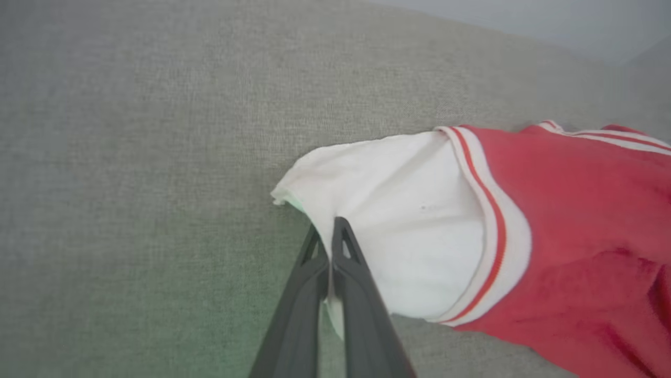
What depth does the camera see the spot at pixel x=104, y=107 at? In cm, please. Roughly 15.5 centimeters from the viewpoint.
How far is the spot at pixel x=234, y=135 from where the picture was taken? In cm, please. Close to 16.4 centimeters.
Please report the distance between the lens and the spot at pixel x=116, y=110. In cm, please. Approximately 15.5 centimeters.
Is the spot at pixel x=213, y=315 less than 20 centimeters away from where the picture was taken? Yes.
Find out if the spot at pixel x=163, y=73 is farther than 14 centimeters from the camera Yes.
